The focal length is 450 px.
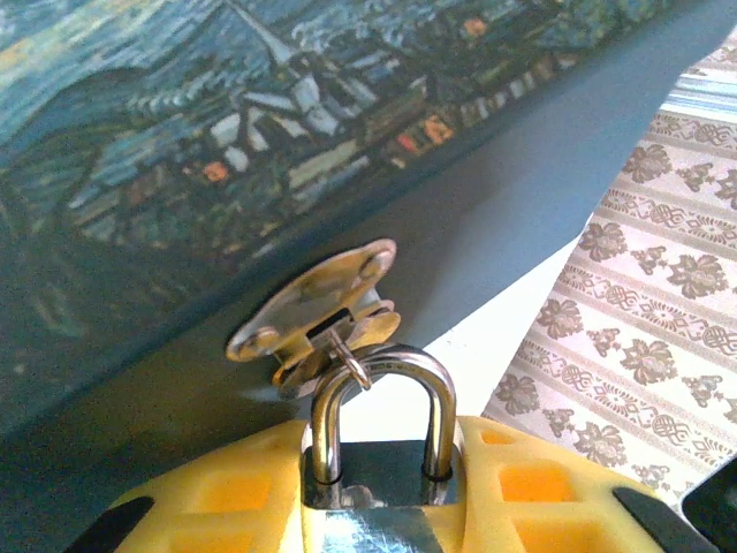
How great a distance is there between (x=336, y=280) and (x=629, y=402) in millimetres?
717

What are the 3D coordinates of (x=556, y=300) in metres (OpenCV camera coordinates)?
(0.302, 0.037, 0.733)

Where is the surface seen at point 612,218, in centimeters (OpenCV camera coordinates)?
(38.7, -9.5, 72.0)

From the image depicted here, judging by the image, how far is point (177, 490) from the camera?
0.07 metres

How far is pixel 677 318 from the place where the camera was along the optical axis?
2.100ft

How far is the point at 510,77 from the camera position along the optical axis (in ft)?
0.21

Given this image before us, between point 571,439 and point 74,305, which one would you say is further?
point 571,439

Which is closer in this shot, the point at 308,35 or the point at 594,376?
the point at 308,35

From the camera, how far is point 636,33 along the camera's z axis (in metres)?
0.07

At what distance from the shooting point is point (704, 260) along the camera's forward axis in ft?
2.10

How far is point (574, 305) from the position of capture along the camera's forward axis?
0.72 meters

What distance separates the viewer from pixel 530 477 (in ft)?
0.23

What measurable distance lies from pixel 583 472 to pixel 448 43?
6.8cm

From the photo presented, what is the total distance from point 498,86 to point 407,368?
4.5 centimetres

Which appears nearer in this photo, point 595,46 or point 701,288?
point 595,46

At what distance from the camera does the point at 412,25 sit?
64 mm

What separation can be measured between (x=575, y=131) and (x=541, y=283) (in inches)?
23.75

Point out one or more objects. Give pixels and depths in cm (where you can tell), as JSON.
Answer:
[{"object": "blue box", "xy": [541, 196]}, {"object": "padlock", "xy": [380, 462], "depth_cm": 7.8}]
